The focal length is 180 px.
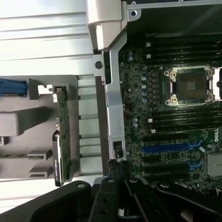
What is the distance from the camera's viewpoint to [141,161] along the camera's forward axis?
14.16 inches

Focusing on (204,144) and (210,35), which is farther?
(204,144)

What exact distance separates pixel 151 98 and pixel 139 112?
35mm

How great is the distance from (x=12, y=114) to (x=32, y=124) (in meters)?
0.064

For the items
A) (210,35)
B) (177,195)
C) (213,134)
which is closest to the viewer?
(177,195)

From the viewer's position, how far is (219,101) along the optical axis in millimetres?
354

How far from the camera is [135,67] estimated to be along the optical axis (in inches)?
13.44

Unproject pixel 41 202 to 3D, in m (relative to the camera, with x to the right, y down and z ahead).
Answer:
(-0.033, 0.043, 0.083)

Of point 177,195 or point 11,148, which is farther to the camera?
point 11,148

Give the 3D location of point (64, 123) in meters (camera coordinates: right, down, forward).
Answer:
(-0.079, 0.021, 0.306)

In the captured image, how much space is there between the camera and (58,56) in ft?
1.162

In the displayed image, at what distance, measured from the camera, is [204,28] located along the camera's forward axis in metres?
0.305

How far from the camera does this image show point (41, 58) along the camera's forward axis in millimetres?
354

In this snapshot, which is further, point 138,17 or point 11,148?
point 11,148

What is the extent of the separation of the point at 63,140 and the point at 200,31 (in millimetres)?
302

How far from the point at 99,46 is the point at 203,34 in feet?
0.773

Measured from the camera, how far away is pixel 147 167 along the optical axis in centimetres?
36.1

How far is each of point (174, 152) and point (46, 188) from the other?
0.275 metres

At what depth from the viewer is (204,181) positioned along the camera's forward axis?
36.8 centimetres

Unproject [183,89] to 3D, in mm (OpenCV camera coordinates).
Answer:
(138, -41, 348)

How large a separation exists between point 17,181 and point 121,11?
0.378m

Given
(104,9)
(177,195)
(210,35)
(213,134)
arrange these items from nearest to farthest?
(177,195), (104,9), (210,35), (213,134)

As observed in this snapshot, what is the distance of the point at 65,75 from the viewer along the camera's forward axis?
352 mm
